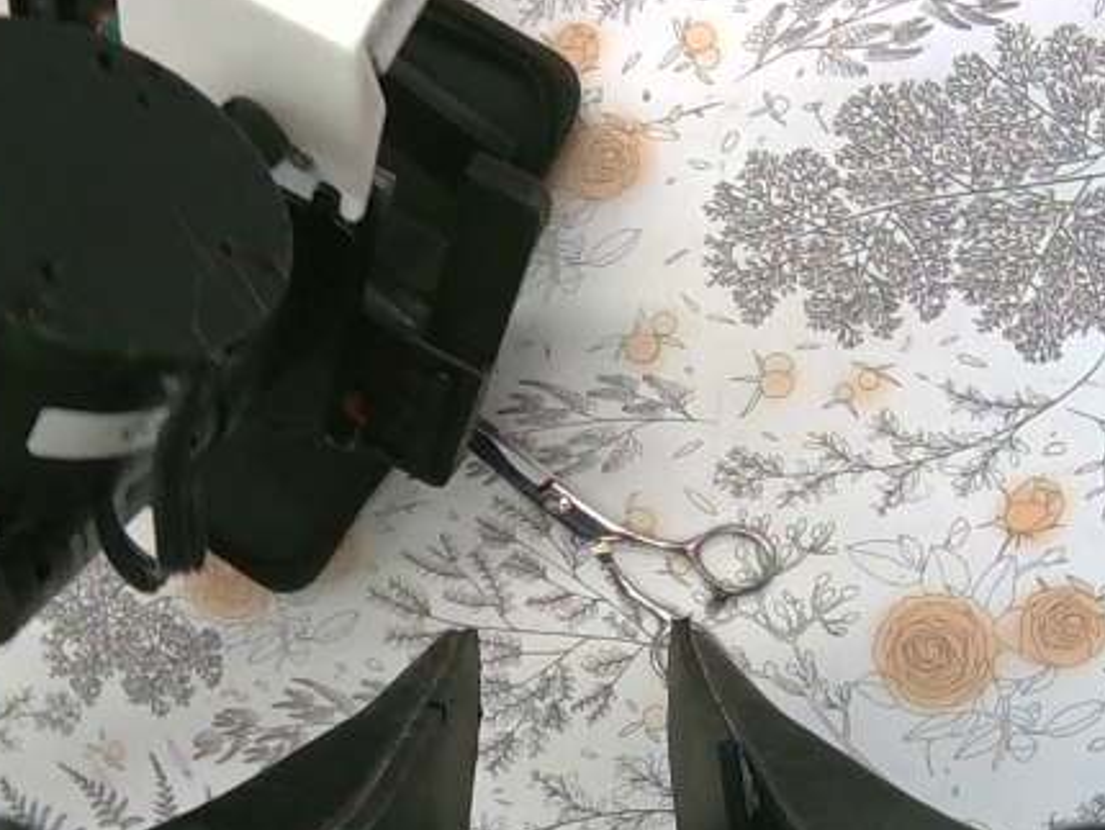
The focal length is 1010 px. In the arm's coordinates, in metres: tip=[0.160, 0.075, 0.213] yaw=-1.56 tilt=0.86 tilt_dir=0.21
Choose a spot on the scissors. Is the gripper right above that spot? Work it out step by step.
Scissors: pixel (566, 507)
Where the gripper would land: (708, 559)
Offset right in the image ≈ -0.050 m
Offset up in the image ≈ 0.018 m
Image right, in the arm's axes = (cos(yaw), sin(yaw)) = (cos(-1.56), sin(-1.56)) = (0.011, -1.000)
Image up, in the arm's axes = (-sin(yaw), cos(yaw)) = (1.000, 0.011)
Move = offset right * image right + offset up * image up = -0.050 * (0.011, -1.000) + 0.018 * (1.000, 0.011) = (0.017, 0.050) m
Target = tip + move = (0.160, 0.075) + (0.017, 0.050) = (0.177, 0.125) m
Distance to move = sqrt(0.017^2 + 0.050^2) = 0.053 m
Lined up (within 0.02 m)? 0.053 >= 0.02, so no
